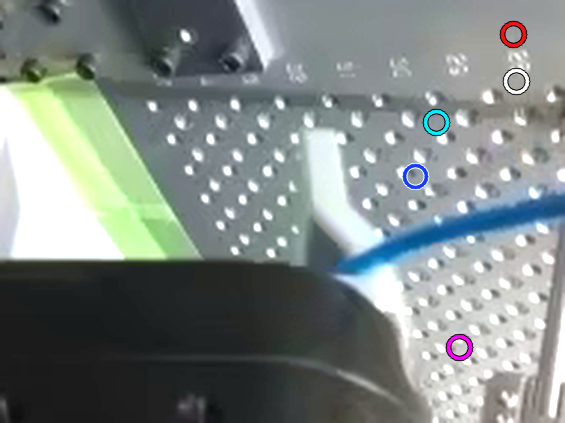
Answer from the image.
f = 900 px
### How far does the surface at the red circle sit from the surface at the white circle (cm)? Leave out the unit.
2.0

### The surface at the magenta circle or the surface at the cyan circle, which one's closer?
surface at the cyan circle

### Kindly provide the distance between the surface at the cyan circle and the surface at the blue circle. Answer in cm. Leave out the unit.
3.3

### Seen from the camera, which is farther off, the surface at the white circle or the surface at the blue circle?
surface at the blue circle

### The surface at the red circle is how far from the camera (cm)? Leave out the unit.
29.1

